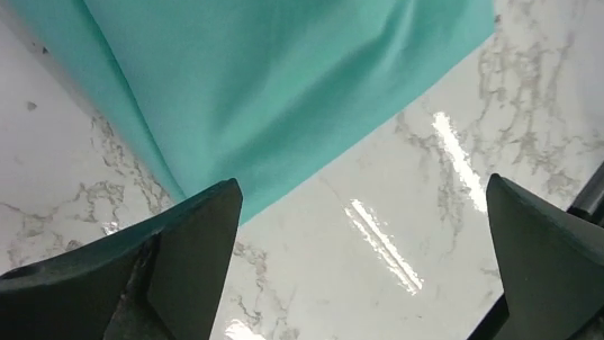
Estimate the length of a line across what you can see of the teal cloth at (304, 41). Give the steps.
Real span ~ 23.0 cm
Edges: (43, 41), (481, 41)
Span in pixels = 481 - 43 = 438 px
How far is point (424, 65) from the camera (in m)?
0.25
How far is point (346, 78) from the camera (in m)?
0.23
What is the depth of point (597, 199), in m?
0.46
